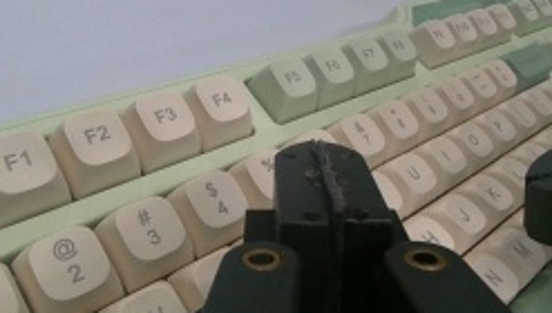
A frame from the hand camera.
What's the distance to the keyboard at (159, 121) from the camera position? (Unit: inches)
Approximately 5.0 in.
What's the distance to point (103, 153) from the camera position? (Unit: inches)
Approximately 4.5 in.
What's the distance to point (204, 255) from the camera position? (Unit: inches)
Approximately 4.6 in.
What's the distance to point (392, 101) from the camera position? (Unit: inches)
Approximately 6.6 in.
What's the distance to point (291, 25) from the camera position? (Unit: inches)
Approximately 9.8 in.
